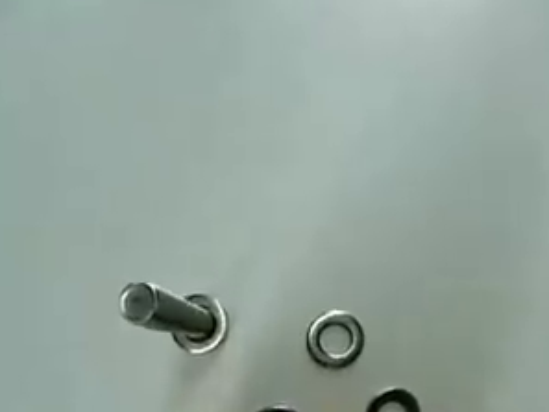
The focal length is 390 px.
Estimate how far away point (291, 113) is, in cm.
15.5
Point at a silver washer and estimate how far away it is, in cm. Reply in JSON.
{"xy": [335, 318], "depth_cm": 13.4}
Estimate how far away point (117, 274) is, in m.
0.142
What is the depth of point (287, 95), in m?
0.158
